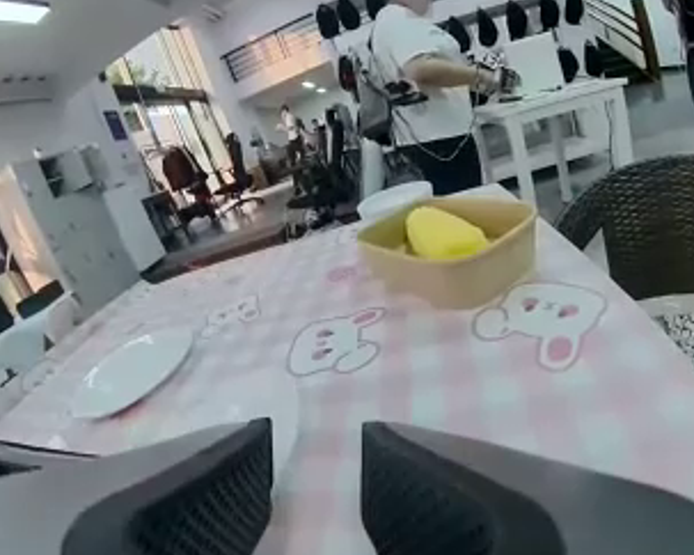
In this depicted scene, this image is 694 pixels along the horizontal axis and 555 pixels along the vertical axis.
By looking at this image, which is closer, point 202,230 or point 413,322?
point 413,322

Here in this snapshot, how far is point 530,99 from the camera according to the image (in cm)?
131.9

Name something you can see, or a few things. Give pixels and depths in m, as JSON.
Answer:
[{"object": "yellow bowl", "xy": [454, 280], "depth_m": 0.249}]

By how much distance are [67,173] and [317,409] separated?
13.121ft

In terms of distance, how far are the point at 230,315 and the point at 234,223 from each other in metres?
4.140

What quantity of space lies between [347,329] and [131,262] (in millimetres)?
4041

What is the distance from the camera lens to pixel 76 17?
2.032 m

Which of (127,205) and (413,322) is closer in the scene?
(413,322)

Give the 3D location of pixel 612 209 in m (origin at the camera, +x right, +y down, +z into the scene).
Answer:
(0.505, -0.119, 0.571)

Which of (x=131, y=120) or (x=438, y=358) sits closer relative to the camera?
(x=438, y=358)

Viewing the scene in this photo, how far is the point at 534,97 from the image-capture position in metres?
1.305

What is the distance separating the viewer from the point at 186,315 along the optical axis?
0.450m

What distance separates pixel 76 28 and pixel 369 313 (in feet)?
12.914

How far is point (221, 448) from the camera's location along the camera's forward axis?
0.279 ft

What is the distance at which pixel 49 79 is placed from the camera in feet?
9.218

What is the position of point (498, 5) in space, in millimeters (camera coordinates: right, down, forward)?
(1173, -1975, 2056)

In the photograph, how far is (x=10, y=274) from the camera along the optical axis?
2494 mm

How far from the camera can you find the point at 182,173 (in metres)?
4.371
